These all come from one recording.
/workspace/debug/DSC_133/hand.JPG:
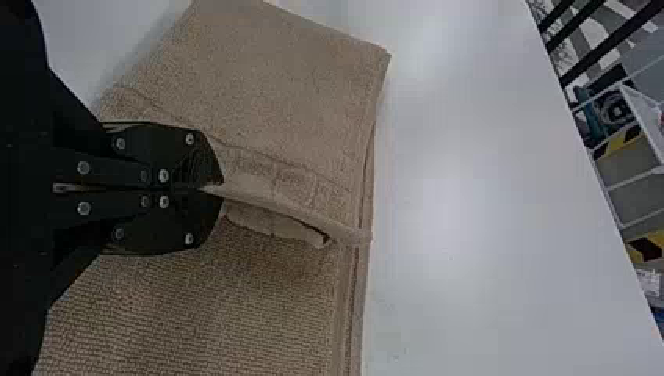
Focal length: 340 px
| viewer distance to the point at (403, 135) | 32.4 cm |
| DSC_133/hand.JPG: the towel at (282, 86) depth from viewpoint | 28.6 cm |
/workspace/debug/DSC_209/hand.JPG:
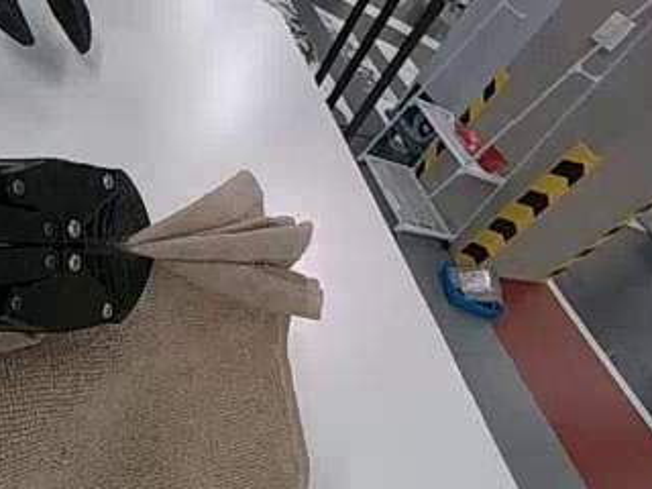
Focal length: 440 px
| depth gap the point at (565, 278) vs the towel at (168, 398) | 287.3 cm |
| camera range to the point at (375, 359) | 40.4 cm |
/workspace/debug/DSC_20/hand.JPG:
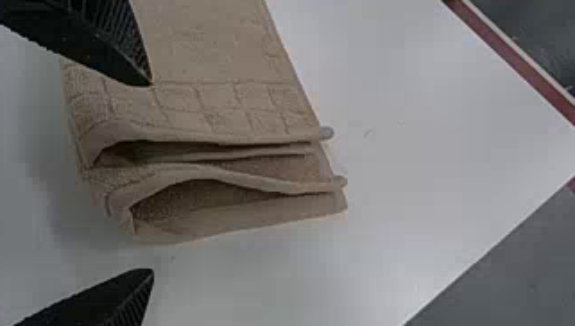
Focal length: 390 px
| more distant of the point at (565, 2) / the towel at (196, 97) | The point at (565, 2) |
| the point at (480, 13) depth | 290.0 cm |
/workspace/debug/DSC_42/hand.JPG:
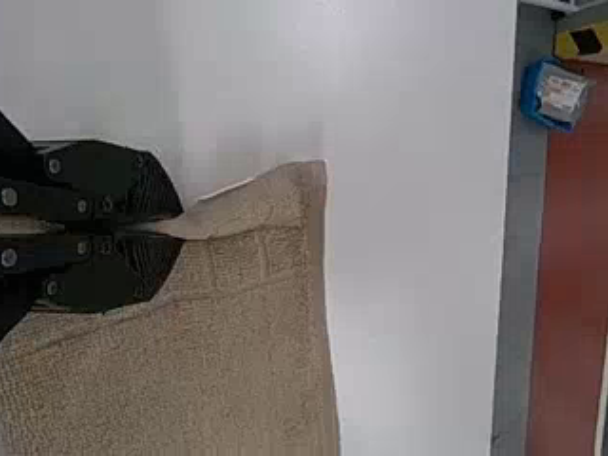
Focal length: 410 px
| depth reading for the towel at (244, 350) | 22.2 cm |
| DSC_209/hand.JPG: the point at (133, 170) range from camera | 39.7 cm |
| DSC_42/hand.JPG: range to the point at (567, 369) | 218.9 cm |
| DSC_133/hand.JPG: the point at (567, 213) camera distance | 36.4 cm |
